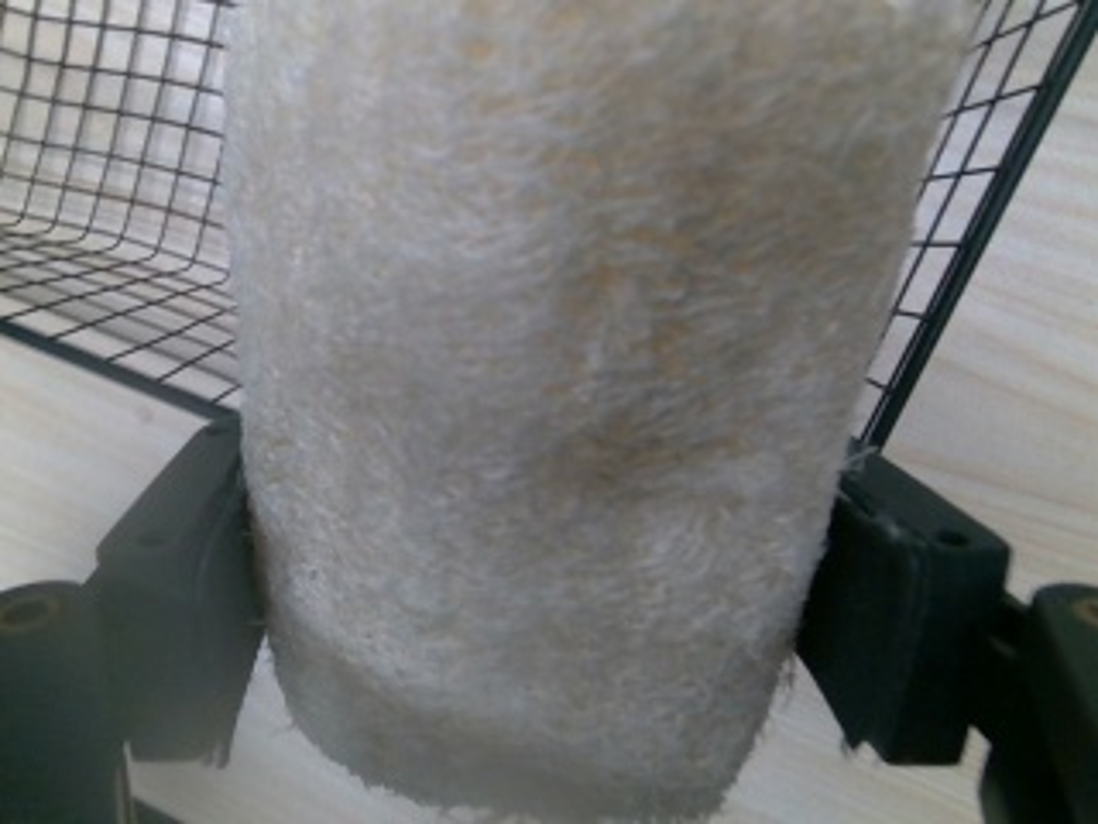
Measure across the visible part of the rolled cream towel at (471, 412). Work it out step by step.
Actual span ≈ 5.3 cm
Endpoints: (245, 412), (852, 412)
Span in the image = 852 − 245 = 607 px
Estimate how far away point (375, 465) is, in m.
0.062
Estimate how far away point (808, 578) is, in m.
0.073
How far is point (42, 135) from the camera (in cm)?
24.1
